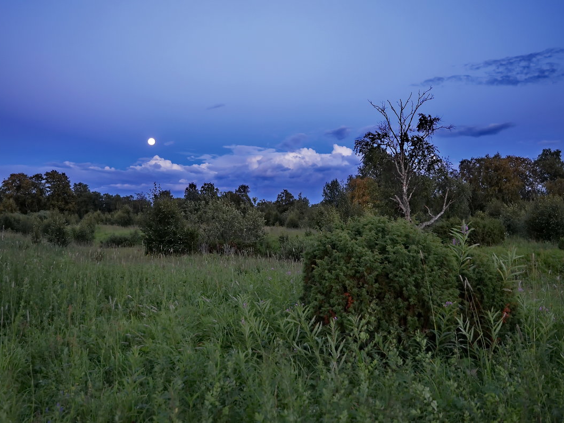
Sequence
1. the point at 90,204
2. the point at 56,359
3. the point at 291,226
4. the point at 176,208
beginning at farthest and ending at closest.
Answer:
the point at 90,204, the point at 291,226, the point at 176,208, the point at 56,359

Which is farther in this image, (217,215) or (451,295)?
(217,215)

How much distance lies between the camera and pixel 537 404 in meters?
2.30

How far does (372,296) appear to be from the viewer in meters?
3.54

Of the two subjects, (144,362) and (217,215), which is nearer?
(144,362)

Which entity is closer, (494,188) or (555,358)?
(555,358)

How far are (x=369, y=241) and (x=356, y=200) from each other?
3941cm

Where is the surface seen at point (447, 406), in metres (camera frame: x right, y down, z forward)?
(1.11, 1.31, 2.54)

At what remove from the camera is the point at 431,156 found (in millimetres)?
23514

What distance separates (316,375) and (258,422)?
4.22 feet

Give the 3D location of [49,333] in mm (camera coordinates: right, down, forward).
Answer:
(-2540, 1340, 3967)

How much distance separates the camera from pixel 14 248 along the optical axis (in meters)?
11.9

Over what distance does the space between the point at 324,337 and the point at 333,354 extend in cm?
66

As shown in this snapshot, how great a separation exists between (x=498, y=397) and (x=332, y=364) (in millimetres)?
1151

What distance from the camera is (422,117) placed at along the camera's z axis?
21.7 metres

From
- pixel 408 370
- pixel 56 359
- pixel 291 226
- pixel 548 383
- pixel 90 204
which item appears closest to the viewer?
pixel 408 370

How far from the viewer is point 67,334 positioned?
12.5 feet

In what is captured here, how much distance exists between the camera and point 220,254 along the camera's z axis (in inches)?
511

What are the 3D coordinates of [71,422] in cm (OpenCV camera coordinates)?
(-145, 145, 250)

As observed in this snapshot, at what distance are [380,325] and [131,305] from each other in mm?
3931

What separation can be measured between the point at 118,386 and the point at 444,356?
109 inches

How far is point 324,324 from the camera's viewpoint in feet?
11.7

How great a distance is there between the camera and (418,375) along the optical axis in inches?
112
